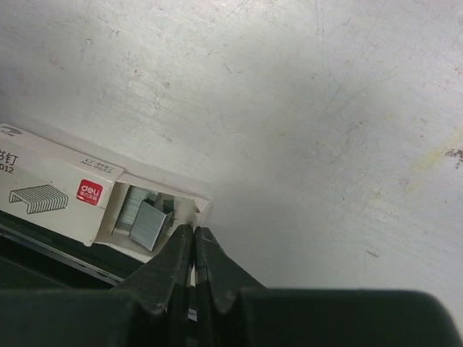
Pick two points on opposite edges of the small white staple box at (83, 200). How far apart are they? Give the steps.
True size ~ 3.3 cm
Edges: (70, 237), (99, 160)
Size in the image = sqrt((99 - 70)**2 + (237 - 160)**2) = 82 px
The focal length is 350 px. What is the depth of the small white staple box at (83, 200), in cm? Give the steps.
Distance from the camera = focal length * true size / size in the image = 350 * 3.3 / 82 = 14.1 cm
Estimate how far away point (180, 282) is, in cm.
8.8
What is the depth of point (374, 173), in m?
0.133
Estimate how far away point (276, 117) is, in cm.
12.9
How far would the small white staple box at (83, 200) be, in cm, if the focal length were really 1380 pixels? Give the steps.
Distance from the camera = focal length * true size / size in the image = 1380 * 3.3 / 82 = 55.5 cm
